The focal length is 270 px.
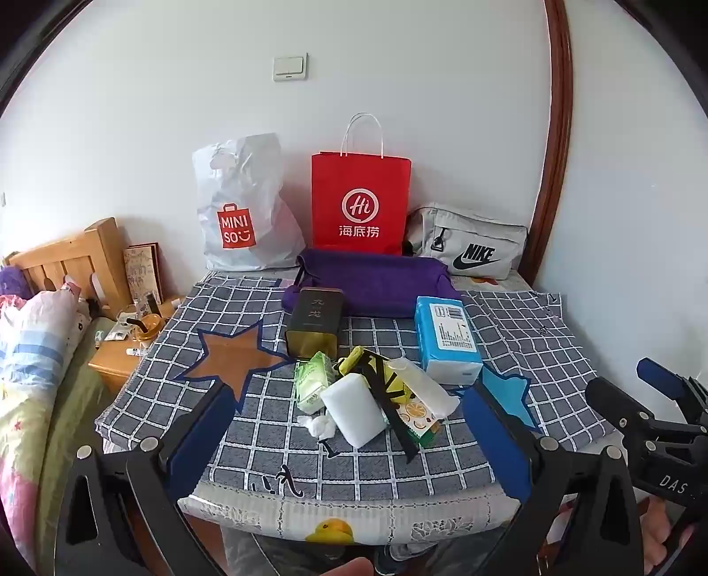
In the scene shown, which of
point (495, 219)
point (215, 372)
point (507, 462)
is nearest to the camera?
point (507, 462)

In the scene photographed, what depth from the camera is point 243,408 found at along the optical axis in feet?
1.111

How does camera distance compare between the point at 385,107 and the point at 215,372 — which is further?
the point at 385,107

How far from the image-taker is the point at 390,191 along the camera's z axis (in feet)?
1.923

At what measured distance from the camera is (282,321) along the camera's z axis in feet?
1.610

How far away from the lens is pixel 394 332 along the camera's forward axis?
493mm

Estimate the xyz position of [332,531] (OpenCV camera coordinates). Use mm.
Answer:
(-19, 243, 221)

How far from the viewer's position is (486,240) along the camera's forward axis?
63.9 cm

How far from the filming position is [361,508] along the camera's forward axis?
0.244 meters

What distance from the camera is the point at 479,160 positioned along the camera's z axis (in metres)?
0.643

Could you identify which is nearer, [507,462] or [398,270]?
[507,462]

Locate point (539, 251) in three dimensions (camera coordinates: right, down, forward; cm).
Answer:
(64.9, -19.3, 75.4)

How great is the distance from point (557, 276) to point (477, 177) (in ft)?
1.332

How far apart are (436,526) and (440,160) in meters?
0.800

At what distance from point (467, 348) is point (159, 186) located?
0.926m

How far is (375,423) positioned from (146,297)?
754 millimetres

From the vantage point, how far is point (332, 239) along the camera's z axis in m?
0.660

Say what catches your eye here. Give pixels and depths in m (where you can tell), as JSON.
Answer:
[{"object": "blue tissue pack", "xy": [447, 339], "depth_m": 0.397}, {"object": "green pack", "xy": [312, 381], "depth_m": 0.339}, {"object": "clear pouch", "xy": [423, 388]}, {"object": "table", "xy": [509, 328], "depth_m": 0.517}, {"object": "white sponge", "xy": [354, 410], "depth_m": 0.298}, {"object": "tin", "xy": [314, 321], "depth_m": 0.407}]
